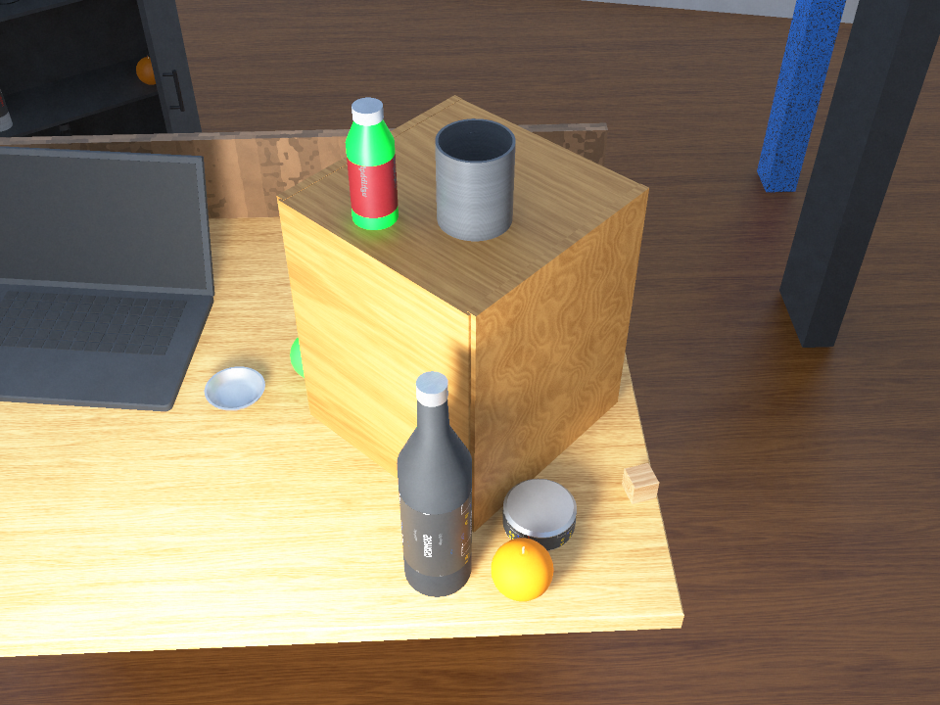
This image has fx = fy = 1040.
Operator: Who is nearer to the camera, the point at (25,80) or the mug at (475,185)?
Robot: mug at (475,185)
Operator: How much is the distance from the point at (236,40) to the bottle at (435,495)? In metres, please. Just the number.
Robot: 3.15
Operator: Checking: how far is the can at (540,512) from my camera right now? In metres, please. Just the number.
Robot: 1.19
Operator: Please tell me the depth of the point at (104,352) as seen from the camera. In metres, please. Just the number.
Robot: 1.42
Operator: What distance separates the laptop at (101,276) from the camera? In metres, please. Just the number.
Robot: 1.50
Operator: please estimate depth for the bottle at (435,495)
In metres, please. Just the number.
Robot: 1.03
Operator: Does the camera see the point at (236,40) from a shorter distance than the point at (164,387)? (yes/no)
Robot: no
